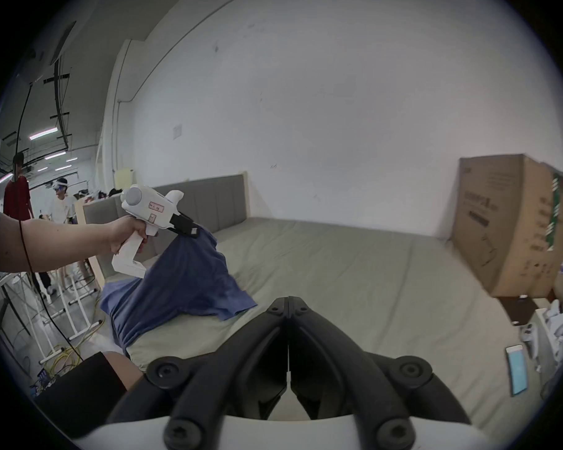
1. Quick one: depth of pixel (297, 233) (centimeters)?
102.2cm.
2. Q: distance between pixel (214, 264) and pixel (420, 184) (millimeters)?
1118mm.
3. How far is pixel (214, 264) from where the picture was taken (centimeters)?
47.3cm.
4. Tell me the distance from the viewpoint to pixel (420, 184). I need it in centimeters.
80.4cm.
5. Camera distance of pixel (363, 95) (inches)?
31.7in.
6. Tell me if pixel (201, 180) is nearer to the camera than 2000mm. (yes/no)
Yes.
